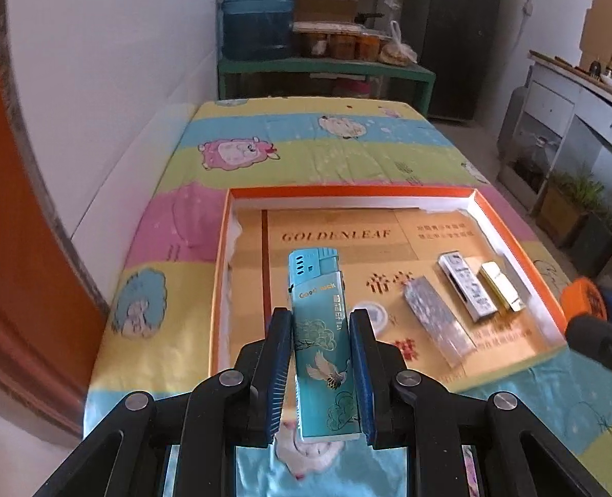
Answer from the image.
Less than 300 millimetres from the camera: is that where the point at [473, 216] is? No.
The point at [263, 290] is it farther from camera than the point at [201, 179]? No.
Looking at this photo, what's the depth of the point at [589, 253] in millimetres? 923 millimetres.
Could you check which is nearer to the camera, the point at [130, 144] or the point at [497, 91]? The point at [130, 144].
Estimate the distance that separates the point at [497, 91] and the point at [130, 144]. Use millimetres. 2501 millimetres.
